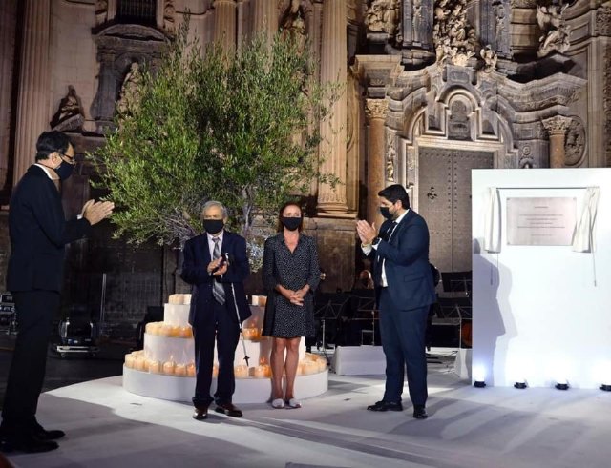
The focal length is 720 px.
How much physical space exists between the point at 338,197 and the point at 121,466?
491 inches

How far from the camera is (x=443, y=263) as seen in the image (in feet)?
63.0

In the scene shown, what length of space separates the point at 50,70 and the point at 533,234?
1214 cm

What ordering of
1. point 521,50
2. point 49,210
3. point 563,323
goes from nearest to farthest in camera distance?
point 49,210 < point 563,323 < point 521,50

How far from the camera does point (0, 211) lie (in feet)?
51.0

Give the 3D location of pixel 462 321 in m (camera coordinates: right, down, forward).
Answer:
(2.64, 1.47, 12.02)

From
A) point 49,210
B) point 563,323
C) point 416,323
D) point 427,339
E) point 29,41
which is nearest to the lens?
point 49,210

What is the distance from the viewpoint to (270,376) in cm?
696

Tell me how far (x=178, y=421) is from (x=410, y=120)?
47.9ft

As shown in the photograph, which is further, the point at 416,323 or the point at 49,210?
the point at 416,323

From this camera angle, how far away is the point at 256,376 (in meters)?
6.95

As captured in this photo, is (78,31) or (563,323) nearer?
(563,323)

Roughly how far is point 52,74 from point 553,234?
40.4ft

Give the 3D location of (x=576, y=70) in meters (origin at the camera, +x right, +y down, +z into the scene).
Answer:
(7.54, -4.57, 19.95)

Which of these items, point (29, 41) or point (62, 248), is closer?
point (62, 248)

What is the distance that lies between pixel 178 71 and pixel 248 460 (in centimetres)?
665

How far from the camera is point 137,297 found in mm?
16125

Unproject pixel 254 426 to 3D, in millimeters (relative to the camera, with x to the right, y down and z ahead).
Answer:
(-395, 1490, 5535)

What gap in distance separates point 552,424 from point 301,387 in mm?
2433

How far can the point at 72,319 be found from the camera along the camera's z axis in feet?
39.1

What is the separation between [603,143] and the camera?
19.4 m

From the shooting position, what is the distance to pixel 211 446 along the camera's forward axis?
188 inches

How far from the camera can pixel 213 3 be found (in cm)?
1716
